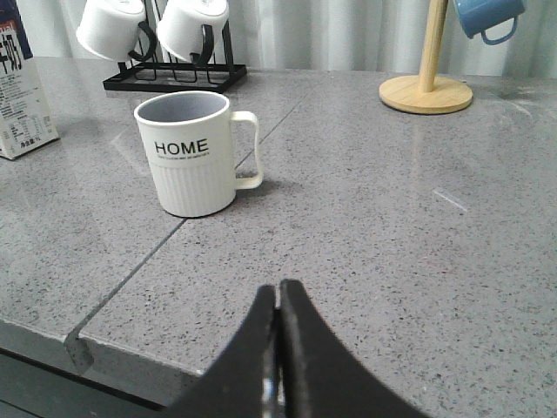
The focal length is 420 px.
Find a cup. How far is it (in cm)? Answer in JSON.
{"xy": [184, 125], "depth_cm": 33.8}
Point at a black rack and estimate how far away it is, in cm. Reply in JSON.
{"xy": [150, 76], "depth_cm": 79.9}
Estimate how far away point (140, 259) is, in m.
0.346
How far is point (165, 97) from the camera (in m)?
0.394
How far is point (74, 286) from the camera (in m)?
0.324
